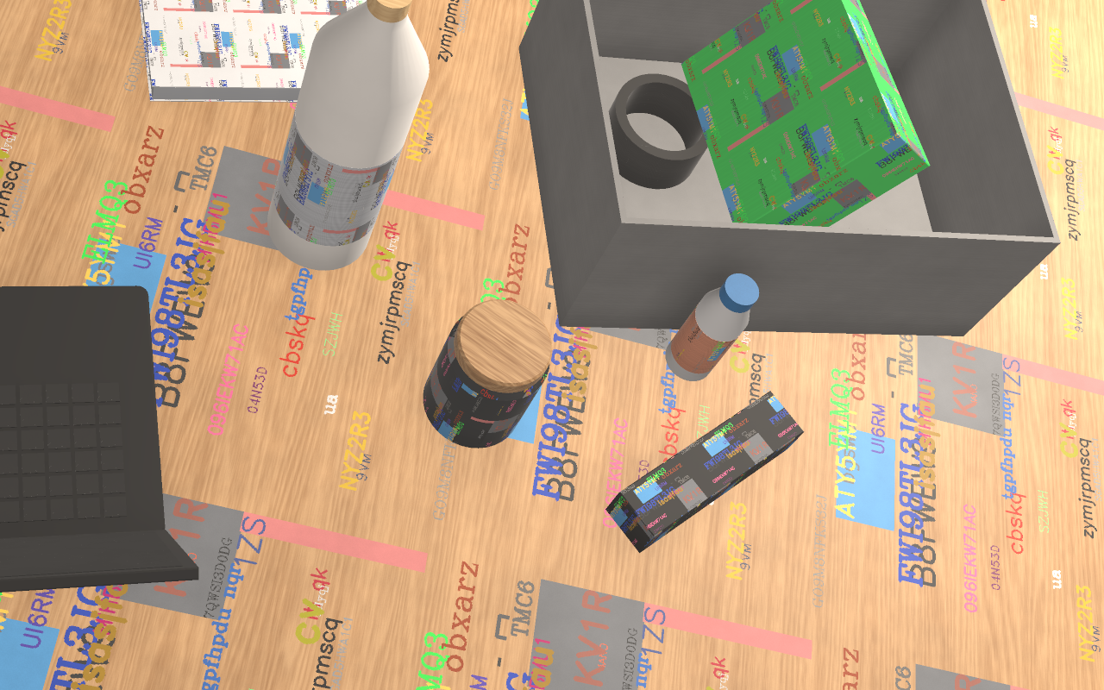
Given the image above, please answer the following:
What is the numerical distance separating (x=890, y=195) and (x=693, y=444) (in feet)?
1.29

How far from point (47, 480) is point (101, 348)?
4.65 inches

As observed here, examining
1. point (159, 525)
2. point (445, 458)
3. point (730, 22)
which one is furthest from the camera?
point (730, 22)

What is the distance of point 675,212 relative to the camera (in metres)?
1.53

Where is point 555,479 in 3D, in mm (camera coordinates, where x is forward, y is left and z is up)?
(1370, -3, -110)

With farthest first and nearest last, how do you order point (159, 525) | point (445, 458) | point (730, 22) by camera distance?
point (730, 22) > point (445, 458) > point (159, 525)

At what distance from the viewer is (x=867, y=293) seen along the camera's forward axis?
4.793ft

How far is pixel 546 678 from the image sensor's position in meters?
1.29

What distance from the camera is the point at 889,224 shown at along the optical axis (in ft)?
5.25

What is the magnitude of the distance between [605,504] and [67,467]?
1.405 feet

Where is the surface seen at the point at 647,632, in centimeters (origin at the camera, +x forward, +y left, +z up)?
(132.9, -7.6, -23.0)

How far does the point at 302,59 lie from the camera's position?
4.825 feet

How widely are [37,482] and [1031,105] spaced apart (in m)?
1.08

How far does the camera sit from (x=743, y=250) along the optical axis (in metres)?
1.36

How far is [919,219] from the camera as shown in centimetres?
161.4

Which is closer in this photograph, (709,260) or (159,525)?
(159,525)

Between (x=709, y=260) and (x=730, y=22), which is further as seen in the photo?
(x=730, y=22)

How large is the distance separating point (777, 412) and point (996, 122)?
346 mm

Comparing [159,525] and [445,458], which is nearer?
[159,525]

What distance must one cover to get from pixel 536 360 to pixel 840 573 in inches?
13.21

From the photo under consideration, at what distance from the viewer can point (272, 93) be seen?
57.38 inches

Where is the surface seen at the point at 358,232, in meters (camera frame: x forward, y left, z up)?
(1.364, 0.159, 0.092)

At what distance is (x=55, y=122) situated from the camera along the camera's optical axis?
1395 mm
